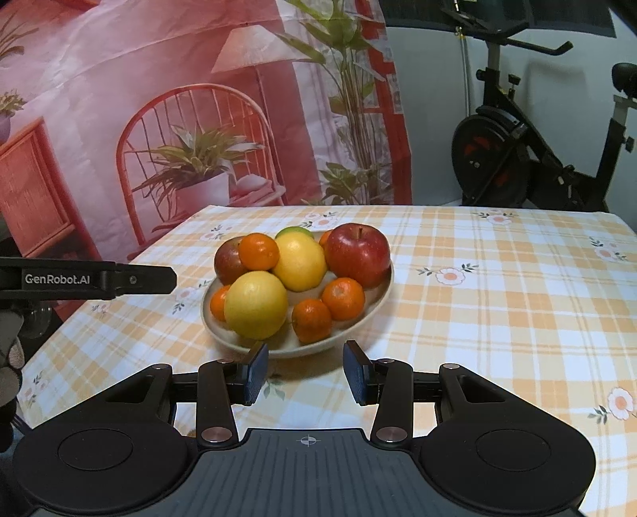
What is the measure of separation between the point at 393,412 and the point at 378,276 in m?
0.201

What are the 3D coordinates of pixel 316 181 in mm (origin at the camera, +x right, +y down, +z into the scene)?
(34, -285, 845)

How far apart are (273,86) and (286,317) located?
659mm

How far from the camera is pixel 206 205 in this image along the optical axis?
712 millimetres

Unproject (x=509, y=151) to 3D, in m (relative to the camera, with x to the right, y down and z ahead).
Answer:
(0.811, -0.501, 0.890)

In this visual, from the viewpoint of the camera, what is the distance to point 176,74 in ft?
1.739

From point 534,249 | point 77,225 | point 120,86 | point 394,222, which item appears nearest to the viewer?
point 534,249

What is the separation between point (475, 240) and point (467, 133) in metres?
1.108

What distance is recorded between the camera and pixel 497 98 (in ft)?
2.741

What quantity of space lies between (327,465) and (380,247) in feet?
0.745

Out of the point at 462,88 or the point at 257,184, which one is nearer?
the point at 257,184

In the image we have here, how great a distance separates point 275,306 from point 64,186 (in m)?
0.643

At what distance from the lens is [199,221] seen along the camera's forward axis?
603 millimetres

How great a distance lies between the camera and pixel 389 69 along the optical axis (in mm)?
778

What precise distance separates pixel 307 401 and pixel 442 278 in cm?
18.3

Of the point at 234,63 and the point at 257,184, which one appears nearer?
the point at 234,63

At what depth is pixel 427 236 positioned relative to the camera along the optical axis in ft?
1.164

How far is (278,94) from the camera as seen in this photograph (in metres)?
0.674

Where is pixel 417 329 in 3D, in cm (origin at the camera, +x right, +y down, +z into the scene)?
(9.5, 4.4, 23.6)

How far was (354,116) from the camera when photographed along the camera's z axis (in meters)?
0.803

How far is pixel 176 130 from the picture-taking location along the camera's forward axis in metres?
0.596

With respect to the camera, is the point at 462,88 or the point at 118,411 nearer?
the point at 118,411

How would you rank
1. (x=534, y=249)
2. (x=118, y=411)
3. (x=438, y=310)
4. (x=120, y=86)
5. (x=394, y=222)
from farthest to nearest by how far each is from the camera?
1. (x=120, y=86)
2. (x=394, y=222)
3. (x=534, y=249)
4. (x=438, y=310)
5. (x=118, y=411)
